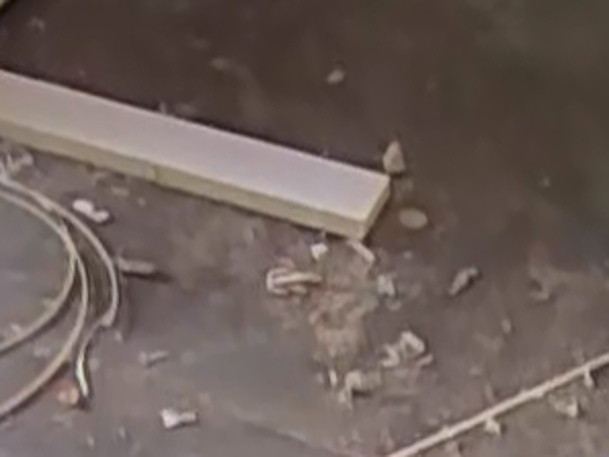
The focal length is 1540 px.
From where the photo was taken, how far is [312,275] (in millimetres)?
1053

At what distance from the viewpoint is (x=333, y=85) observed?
1206 mm

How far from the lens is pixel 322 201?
42.88 inches

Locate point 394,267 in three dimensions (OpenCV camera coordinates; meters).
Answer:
(0.064, 0.028, 1.101)

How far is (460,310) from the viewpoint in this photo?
1039 millimetres

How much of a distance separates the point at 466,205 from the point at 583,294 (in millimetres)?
142

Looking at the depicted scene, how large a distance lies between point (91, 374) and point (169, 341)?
0.057 meters

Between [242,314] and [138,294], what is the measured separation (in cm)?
7.5

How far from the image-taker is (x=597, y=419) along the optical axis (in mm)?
996

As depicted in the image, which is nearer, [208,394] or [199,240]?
[208,394]

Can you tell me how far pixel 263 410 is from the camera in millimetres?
971

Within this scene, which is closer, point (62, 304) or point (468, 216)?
point (62, 304)

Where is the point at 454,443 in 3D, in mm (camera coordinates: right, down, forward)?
(93, 134, 959)

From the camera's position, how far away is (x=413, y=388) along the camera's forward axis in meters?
0.993

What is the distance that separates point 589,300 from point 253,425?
0.811 feet

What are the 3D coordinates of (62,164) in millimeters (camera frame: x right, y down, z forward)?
(-179, -47, 1135)

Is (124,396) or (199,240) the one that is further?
(199,240)

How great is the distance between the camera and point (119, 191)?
111.8 centimetres

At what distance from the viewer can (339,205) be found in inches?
42.60

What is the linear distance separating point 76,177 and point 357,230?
8.47 inches

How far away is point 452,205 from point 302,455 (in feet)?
0.911
